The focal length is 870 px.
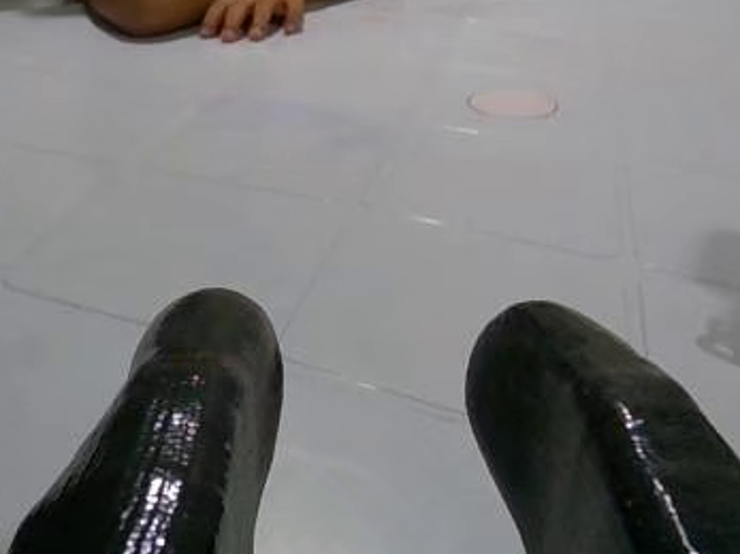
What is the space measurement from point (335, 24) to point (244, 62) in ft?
0.416

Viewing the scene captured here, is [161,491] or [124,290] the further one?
[124,290]

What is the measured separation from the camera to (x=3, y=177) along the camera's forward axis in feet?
1.271

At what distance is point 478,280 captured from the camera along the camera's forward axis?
1.012ft

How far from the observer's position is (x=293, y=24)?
25.21 inches

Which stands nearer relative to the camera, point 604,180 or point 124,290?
point 124,290

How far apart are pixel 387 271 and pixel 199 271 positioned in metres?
0.068

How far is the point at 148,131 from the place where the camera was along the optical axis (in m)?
0.443

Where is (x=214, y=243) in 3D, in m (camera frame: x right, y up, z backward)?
(-0.060, 0.013, -0.332)

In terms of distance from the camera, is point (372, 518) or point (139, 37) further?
point (139, 37)

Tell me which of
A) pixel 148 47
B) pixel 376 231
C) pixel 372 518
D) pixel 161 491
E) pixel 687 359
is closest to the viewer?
pixel 161 491

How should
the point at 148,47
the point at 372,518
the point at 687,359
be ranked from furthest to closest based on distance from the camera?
the point at 148,47 > the point at 687,359 > the point at 372,518

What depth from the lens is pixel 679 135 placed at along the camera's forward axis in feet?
1.451

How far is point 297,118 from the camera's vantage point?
461 mm

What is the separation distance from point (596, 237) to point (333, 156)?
13.3cm

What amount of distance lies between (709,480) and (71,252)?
29.2 cm

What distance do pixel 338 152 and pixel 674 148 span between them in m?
0.162

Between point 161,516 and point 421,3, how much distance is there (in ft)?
2.320

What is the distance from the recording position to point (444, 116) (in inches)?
18.22

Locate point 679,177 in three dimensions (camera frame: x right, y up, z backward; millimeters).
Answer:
(137, 44, -394)

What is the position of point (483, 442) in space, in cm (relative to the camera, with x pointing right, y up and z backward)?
(1.3, -1.9, -10.3)

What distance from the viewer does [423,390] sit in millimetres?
250

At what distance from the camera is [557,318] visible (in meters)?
0.095
